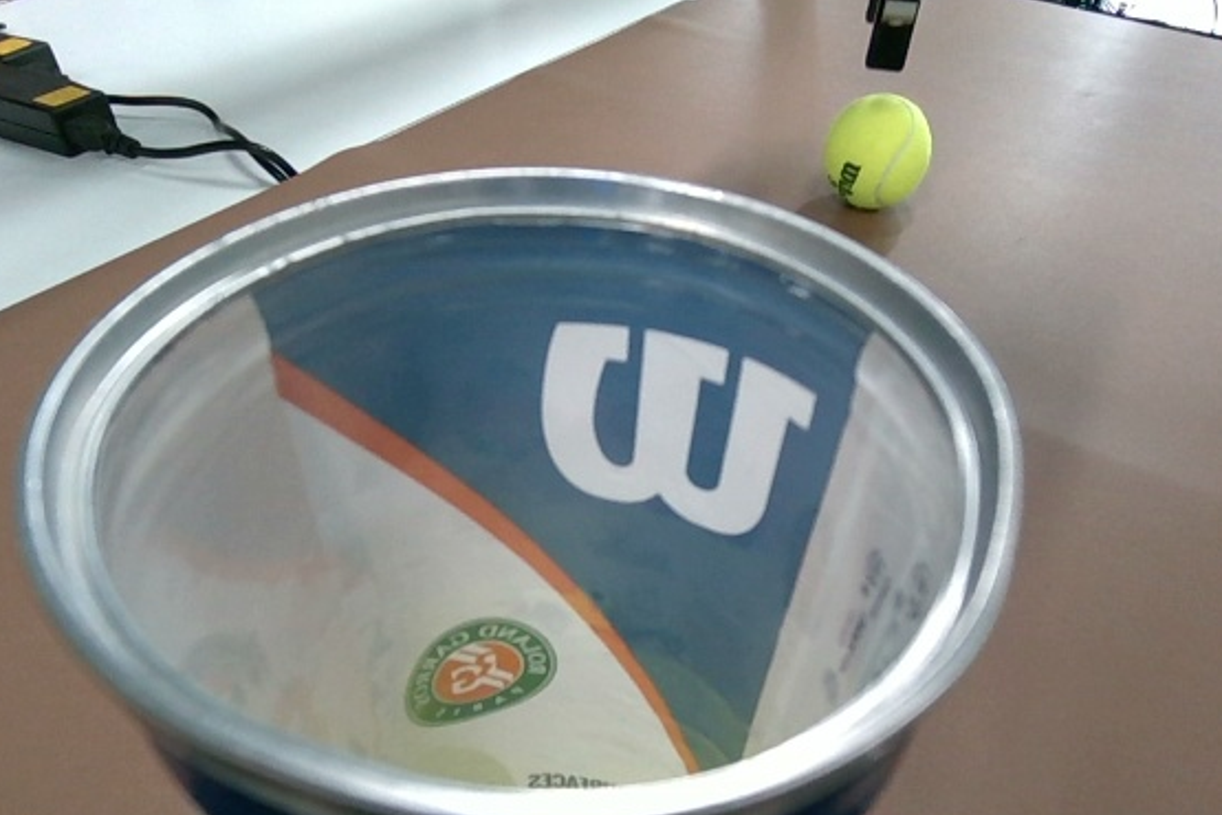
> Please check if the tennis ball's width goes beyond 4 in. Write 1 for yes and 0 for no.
0
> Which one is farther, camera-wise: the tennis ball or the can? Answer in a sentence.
Comparing how far the tennis ball and the can are from the camera, the farther is the tennis ball.
